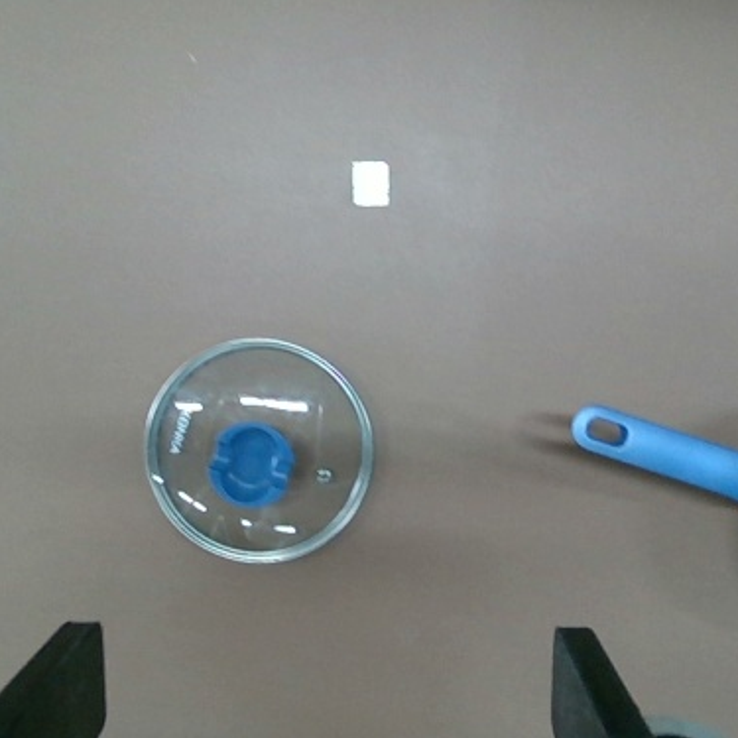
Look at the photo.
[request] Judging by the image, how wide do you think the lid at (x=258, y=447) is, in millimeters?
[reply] The lid at (x=258, y=447) measures 171 millimeters across.
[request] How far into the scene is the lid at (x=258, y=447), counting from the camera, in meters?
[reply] In this image, the depth of the lid at (x=258, y=447) is roughly 0.537 meters.
